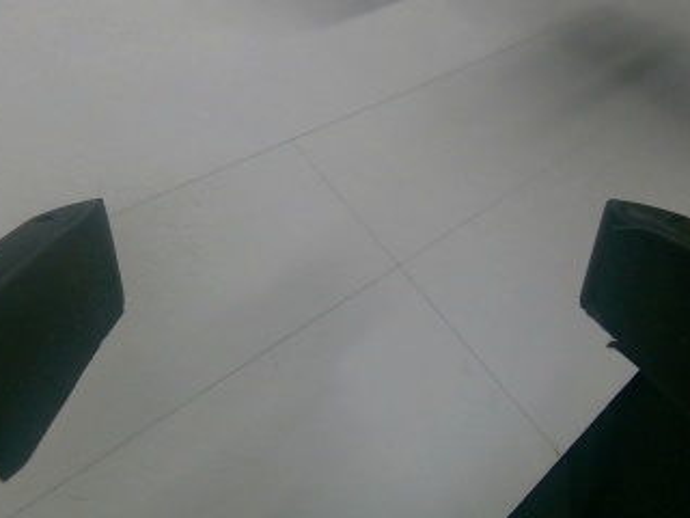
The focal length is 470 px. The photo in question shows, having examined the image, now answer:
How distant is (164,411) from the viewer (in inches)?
6.85

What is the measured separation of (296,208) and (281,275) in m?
0.039

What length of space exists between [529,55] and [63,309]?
36.8 cm

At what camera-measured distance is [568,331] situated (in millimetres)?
237

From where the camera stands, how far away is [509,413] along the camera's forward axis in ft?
0.682

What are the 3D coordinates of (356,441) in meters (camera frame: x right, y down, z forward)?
(0.004, 0.072, 0.186)

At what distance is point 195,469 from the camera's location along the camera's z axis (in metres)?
0.167

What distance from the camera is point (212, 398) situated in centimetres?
18.1

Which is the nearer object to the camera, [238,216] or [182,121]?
[238,216]

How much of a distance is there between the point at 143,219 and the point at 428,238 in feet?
0.460

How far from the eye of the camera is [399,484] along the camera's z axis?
0.182 m

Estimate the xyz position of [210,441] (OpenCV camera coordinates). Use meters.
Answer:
(-0.051, 0.069, 0.173)

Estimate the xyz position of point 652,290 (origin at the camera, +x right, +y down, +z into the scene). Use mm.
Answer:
(47, 5, 74)

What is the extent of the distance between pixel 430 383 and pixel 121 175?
174mm

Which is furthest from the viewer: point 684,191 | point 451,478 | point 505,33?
point 505,33

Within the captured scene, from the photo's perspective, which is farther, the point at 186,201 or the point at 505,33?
the point at 505,33

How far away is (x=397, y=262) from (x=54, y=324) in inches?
7.11

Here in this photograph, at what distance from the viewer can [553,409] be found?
21.4 centimetres

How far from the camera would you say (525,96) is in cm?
32.2

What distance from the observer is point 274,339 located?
7.82 inches

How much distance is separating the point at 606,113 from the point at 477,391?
0.780ft

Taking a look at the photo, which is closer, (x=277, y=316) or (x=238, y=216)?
(x=277, y=316)

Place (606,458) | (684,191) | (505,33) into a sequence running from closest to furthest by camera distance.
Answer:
1. (606,458)
2. (684,191)
3. (505,33)
